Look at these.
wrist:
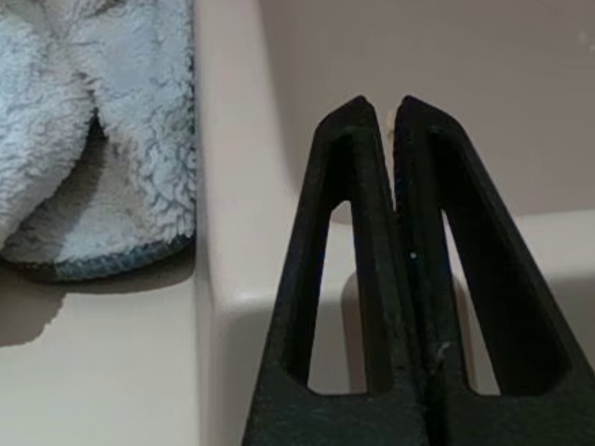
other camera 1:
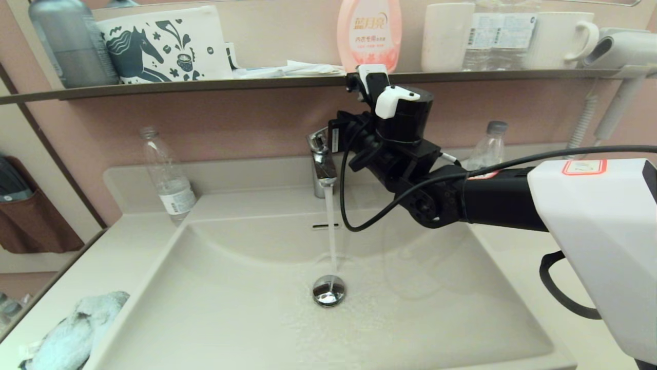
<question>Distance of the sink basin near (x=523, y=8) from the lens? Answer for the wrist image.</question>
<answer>40.8 centimeters</answer>
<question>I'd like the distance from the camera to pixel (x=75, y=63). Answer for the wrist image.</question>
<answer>20.6 centimeters</answer>
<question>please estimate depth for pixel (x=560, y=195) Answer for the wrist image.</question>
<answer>30.9 centimeters</answer>
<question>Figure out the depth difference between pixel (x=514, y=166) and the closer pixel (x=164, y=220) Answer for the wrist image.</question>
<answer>10.5 centimeters</answer>
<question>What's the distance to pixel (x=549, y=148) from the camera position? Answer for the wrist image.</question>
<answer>33.0 centimeters</answer>
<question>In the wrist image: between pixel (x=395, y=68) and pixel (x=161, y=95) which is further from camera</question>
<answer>pixel (x=395, y=68)</answer>
